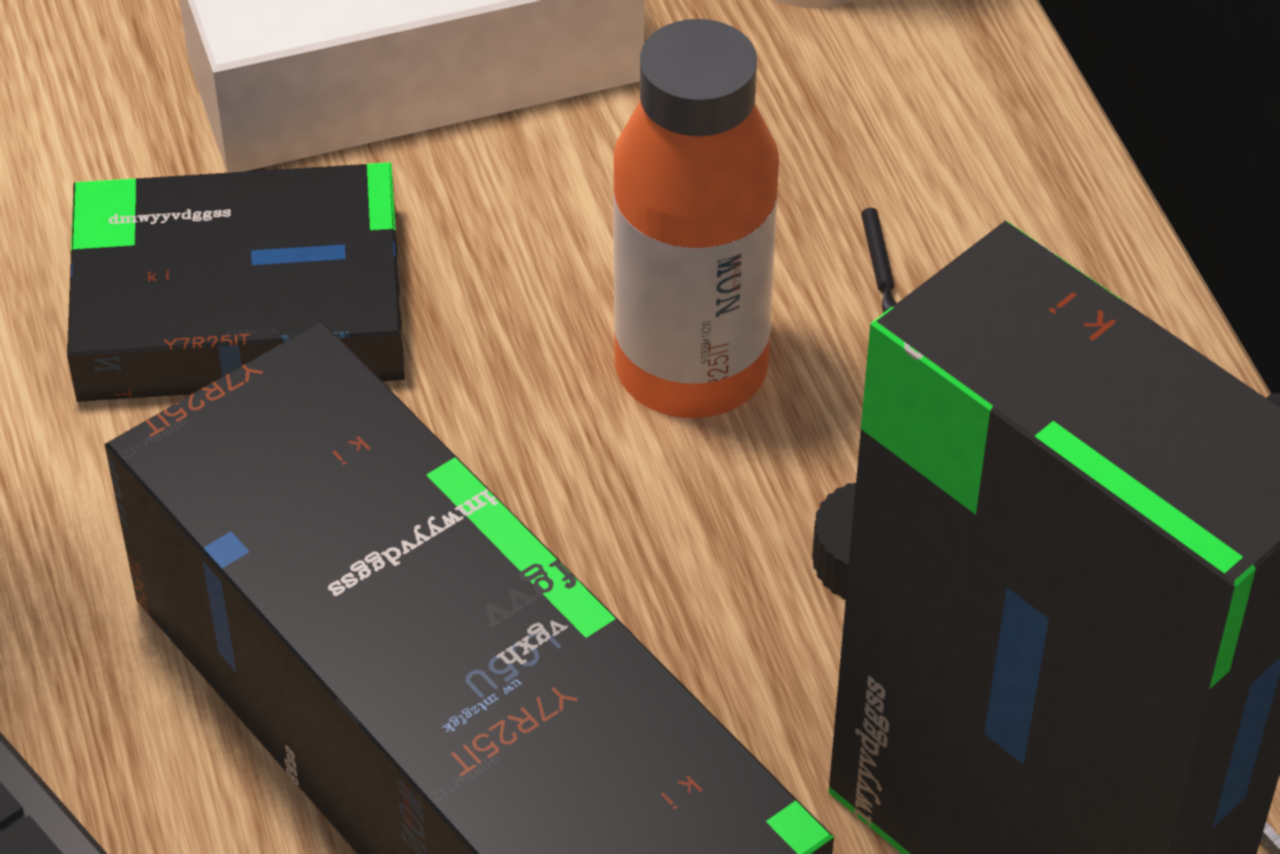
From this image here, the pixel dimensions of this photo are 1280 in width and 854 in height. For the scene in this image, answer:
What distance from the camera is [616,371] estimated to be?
0.873 m

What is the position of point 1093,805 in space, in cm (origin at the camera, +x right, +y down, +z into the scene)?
(10.1, 8.4, 68.7)

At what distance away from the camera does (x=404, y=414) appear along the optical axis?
77.6 centimetres

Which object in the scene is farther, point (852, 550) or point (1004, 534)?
point (852, 550)

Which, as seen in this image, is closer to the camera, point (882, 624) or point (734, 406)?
point (882, 624)

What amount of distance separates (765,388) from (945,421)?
0.227 meters

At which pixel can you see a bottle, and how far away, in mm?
(694, 225), 803 mm

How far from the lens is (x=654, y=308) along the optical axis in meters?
0.832

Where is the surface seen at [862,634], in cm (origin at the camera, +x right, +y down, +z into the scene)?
(5.2, 4.9, 72.2)

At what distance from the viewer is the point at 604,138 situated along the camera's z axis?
36.77 inches

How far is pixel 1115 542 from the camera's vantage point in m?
0.623

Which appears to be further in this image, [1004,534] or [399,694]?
[399,694]

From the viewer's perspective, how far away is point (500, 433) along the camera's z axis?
85.9cm

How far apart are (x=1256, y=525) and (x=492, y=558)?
8.22 inches

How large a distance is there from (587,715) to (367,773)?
5.5 cm

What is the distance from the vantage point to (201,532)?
0.751m

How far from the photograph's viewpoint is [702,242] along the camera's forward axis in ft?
2.651

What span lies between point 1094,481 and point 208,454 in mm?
248
